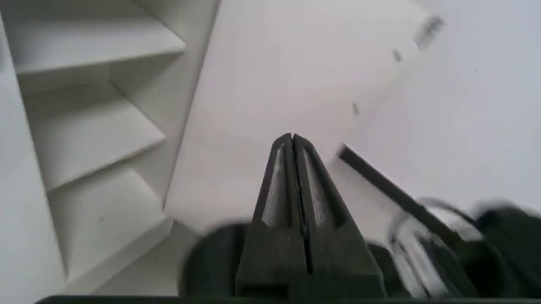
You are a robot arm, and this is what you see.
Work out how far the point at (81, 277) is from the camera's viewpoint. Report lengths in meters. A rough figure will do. roughly 0.26 m
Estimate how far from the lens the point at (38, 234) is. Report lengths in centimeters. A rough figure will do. roughly 20 cm
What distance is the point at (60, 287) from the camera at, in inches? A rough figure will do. roughly 10 in
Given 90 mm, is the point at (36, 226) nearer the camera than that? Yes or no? no
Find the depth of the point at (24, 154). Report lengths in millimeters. roughly 171 mm
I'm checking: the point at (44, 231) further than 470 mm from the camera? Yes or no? no
